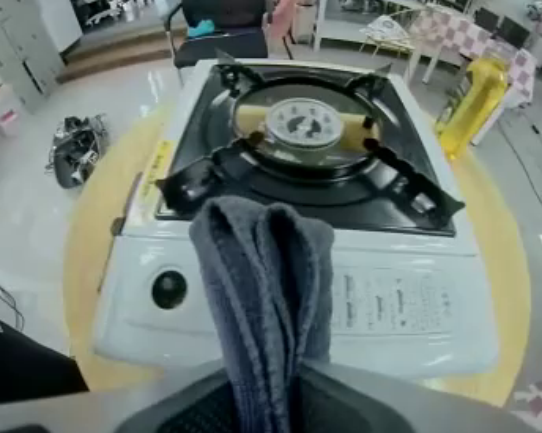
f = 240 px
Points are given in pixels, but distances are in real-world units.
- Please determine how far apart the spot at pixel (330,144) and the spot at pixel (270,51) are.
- 2.4m.
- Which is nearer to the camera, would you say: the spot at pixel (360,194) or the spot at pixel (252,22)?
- The spot at pixel (360,194).
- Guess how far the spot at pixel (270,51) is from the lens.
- 2.1m.
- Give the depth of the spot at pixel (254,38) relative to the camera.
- 1.2m.
